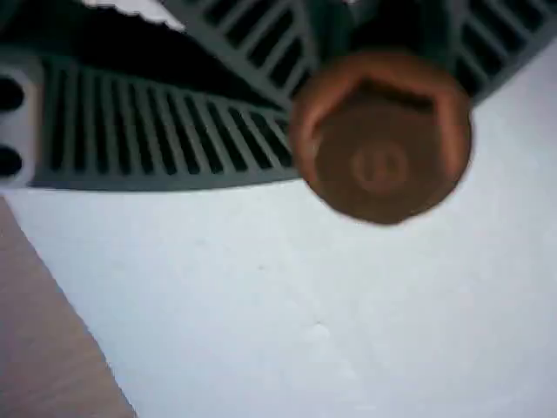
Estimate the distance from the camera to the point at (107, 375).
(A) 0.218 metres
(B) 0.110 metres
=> (A)
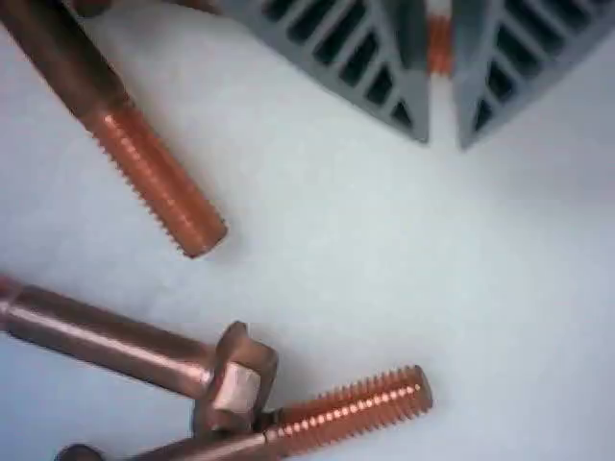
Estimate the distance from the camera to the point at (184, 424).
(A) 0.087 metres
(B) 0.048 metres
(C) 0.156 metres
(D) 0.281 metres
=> (C)
